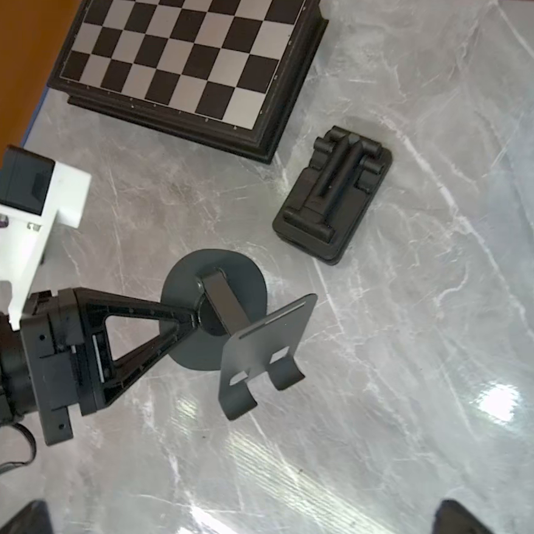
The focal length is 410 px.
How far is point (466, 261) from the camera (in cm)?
35.0
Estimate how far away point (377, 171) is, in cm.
36.8
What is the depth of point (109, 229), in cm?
49.6
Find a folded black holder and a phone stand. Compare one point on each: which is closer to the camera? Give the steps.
Folded black holder: pixel (332, 196), depth ≈ 36.9 cm
Phone stand: pixel (228, 312), depth ≈ 26.4 cm
Depths: 26.4 < 36.9
Closer: phone stand
